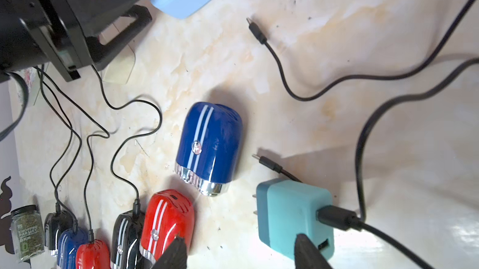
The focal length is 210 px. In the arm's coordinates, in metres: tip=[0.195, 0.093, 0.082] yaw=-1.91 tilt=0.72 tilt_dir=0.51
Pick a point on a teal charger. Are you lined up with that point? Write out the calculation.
Teal charger: pixel (294, 214)
Where the gripper would land if lowered straight down: (281, 213)
Offset right in the image ≈ 0.008 m
Offset up in the image ≈ 0.001 m
Image right, in the arm's axes = (cos(yaw), sin(yaw)) = (cos(-1.91), sin(-1.91)) = (-0.333, -0.943)
Image up, in the arm's axes = (-sin(yaw), cos(yaw)) = (0.943, -0.333)
Move = offset right × image right + offset up × image up = 0.008 × (-0.333, -0.943) + 0.001 × (0.943, -0.333) = (-0.002, -0.008) m
New position = tip + move = (0.195, 0.093) + (-0.002, -0.008) = (0.193, 0.085) m
Distance to move = √((-0.002)² + (-0.008)²) = 0.008 m
Lined up (within 0.02 m)? 0.008 < 0.02, so yes
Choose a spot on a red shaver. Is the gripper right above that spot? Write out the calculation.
Red shaver: pixel (167, 221)
Where the gripper would land if lowered straight down: (281, 213)
Offset right in the image ≈ -0.115 m
Offset up in the image ≈ -0.032 m
Image right, in the arm's axes = (cos(yaw), sin(yaw)) = (cos(-1.91), sin(-1.91)) = (-0.333, -0.943)
Image up, in the arm's axes = (-sin(yaw), cos(yaw)) = (0.943, -0.333)
Move = offset right × image right + offset up × image up = -0.115 × (-0.333, -0.943) + (-0.032) × (0.943, -0.333) = (0.008, 0.119) m
New position = tip + move = (0.195, 0.093) + (0.008, 0.119) = (0.203, 0.212) m
Distance to move = √(0.008² + 0.119²) = 0.119 m
Lined up (within 0.02 m)? 0.119 ≥ 0.02, so no
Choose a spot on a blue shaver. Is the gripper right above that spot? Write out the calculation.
Blue shaver: pixel (213, 145)
Where the gripper would land if lowered straight down: (281, 213)
Offset right in the image ≈ -0.056 m
Offset up in the image ≈ 0.039 m
Image right, in the arm's axes = (cos(yaw), sin(yaw)) = (cos(-1.91), sin(-1.91)) = (-0.333, -0.943)
Image up, in the arm's axes = (-sin(yaw), cos(yaw)) = (0.943, -0.333)
Move = offset right × image right + offset up × image up = -0.056 × (-0.333, -0.943) + 0.039 × (0.943, -0.333) = (0.055, 0.040) m
New position = tip + move = (0.195, 0.093) + (0.055, 0.040) = (0.250, 0.133) m
Distance to move = √(0.055² + 0.040²) = 0.068 m
Lined up (within 0.02 m)? 0.068 ≥ 0.02, so no
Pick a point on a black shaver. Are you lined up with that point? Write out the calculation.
Black shaver: pixel (127, 240)
Where the gripper would land if lowered straight down: (281, 213)
Offset right in the image ≈ -0.184 m
Offset up in the image ≈ -0.069 m
Image right, in the arm's axes = (cos(yaw), sin(yaw)) = (cos(-1.91), sin(-1.91)) = (-0.333, -0.943)
Image up, in the arm's axes = (-sin(yaw), cos(yaw)) = (0.943, -0.333)
Move = offset right × image right + offset up × image up = -0.184 × (-0.333, -0.943) + (-0.069) × (0.943, -0.333) = (-0.004, 0.196) m
New position = tip + move = (0.195, 0.093) + (-0.004, 0.196) = (0.191, 0.289) m
Distance to move = √((-0.004)² + 0.196²) = 0.196 m
Lined up (within 0.02 m)? 0.196 ≥ 0.02, so no
